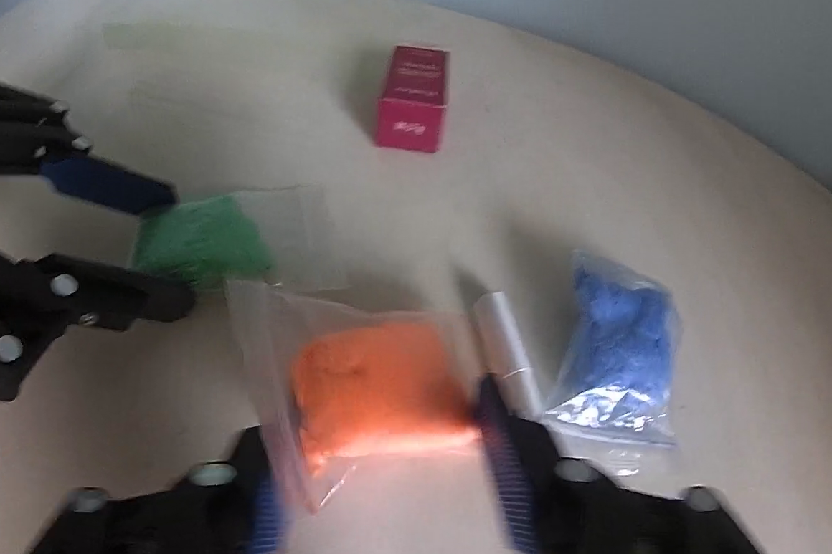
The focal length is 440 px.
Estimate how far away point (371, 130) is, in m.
0.208
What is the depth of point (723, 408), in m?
0.136
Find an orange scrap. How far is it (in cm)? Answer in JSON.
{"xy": [381, 389], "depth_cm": 11.2}
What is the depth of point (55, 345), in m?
0.132
